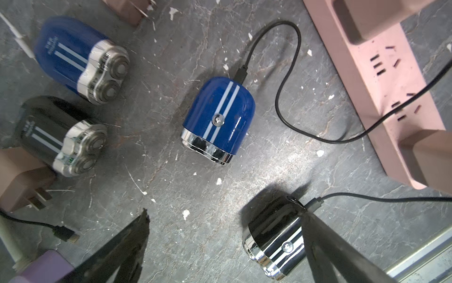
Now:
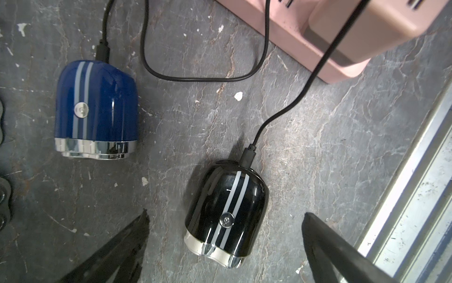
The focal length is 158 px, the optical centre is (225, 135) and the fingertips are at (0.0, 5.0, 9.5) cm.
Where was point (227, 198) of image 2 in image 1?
[294, 232]
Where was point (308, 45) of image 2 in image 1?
[398, 153]
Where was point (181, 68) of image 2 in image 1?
[287, 111]
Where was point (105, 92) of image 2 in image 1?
[239, 114]
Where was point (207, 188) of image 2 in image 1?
[277, 214]
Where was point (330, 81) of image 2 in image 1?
[390, 175]
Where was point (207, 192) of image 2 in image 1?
[276, 217]
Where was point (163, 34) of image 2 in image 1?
[285, 78]
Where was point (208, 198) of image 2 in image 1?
[278, 224]
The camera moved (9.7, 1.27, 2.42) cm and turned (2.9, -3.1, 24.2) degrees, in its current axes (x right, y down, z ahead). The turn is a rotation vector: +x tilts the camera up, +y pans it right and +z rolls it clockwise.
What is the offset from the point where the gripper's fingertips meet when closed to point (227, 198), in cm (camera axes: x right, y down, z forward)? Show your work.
Match in image 1: (294, 232)
Lens distortion: small
Corrected for the turn = (294, 232) rotated by (-2.9, 3.1, -24.2) degrees = (344, 205)
Parallax in x = 344 - 227 = 117 px
Pixels from centre = 344 - 225 = 119 px
Depth = (focal length × move right - pixels from centre × move ahead) / parallax = (158 × 9.7 - 119 × 2.42) / 117 = (1532.6 - 287.98) / 117 = 1244.62 / 117 = 10.6 cm
Right of the camera ≈ 0.1 cm
Down from the camera ≈ 3.9 cm
From the fingertips = (right, down, depth) - fingertips = (0.1, 3.9, 10.6) - (0.0, 5.0, 9.5) = (0.1, -1.1, 1.1) cm
Between the fingers? maybe
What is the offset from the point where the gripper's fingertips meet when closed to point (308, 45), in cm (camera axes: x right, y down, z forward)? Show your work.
Match in image 1: (398, 153)
Lens distortion: small
Corrected for the turn = (398, 153) rotated by (-2.9, 3.1, -24.2) degrees = (410, 83)
Parallax in x = 410 - 308 = 102 px
Pixels from centre = 410 - 225 = 185 px
Depth = (focal length × move right - pixels from centre × move ahead) / parallax = (158 × 9.7 - 185 × 2.42) / 102 = (1532.6 - 447.7) / 102 = 1084.9 / 102 = 10.6 cm
Right of the camera ≈ 5.6 cm
Down from the camera ≈ -5.7 cm
From the fingertips = (right, down, depth) - fingertips = (5.6, -5.7, 10.6) - (0.0, 5.0, 9.5) = (5.6, -10.7, 1.1) cm
Between the fingers? no
